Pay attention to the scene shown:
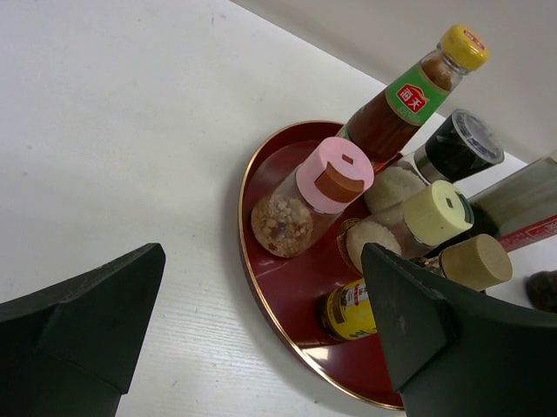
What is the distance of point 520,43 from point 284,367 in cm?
58.7

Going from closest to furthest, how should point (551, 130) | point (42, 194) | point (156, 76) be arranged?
point (42, 194) → point (156, 76) → point (551, 130)

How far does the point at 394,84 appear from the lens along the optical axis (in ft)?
0.85

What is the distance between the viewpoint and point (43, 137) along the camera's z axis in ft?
0.86

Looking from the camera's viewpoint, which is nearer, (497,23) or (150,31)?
(150,31)

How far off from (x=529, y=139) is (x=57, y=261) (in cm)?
80.8

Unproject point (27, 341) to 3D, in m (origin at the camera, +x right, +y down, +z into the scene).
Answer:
(-0.051, 0.027, 0.070)

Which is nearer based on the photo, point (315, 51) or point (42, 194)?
point (42, 194)

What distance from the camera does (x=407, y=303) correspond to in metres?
0.10

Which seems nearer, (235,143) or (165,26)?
(235,143)

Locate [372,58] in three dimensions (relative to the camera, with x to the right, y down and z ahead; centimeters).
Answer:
(16.8, -26.0, 56.5)

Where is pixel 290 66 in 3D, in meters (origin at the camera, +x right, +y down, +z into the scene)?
(0.025, -0.201, 0.461)

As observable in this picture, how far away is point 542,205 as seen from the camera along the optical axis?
0.28 m

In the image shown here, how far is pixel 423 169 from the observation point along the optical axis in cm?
33.0

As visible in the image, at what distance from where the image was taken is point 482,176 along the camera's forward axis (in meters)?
0.57

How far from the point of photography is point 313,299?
0.986 feet

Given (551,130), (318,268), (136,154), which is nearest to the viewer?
(136,154)

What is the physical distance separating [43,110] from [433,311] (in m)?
0.32

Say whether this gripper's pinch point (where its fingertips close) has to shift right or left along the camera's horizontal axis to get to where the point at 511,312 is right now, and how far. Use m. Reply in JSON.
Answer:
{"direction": "right", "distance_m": 0.055}

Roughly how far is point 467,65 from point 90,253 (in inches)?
11.45

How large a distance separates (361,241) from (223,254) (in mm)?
135

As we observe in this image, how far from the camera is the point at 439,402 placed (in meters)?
0.08

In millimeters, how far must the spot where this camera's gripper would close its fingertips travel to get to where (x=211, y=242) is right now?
145

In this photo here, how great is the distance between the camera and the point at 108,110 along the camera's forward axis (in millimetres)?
301

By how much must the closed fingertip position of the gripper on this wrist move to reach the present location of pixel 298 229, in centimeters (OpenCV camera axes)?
(2.5, -0.4, 12.1)

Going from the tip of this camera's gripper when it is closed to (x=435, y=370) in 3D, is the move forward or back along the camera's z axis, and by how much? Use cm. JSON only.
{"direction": "back", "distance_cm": 6.6}

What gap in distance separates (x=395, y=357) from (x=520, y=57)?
623 mm
